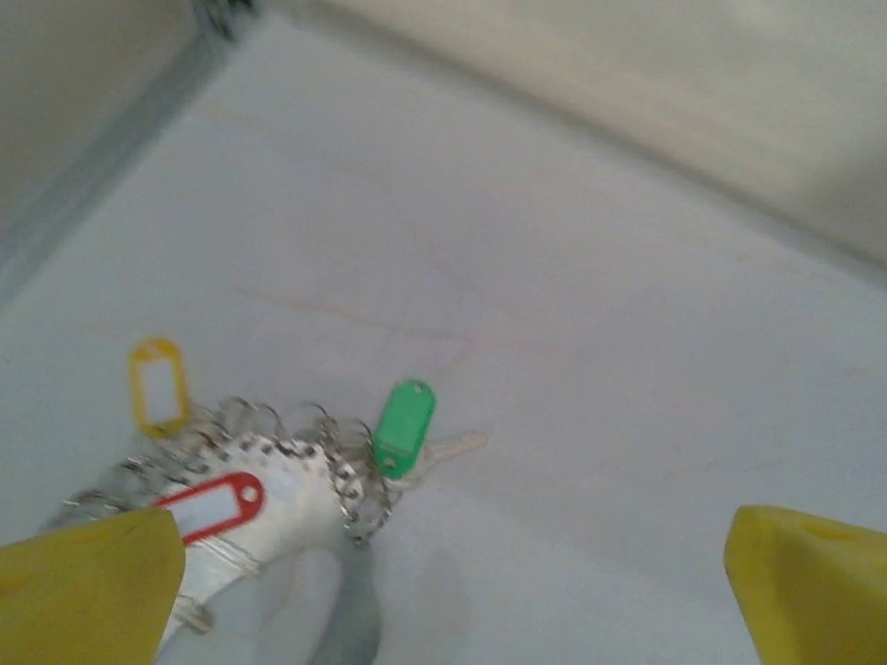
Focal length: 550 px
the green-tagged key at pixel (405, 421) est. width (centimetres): 2
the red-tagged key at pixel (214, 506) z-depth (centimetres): 24
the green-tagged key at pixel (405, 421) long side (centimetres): 5
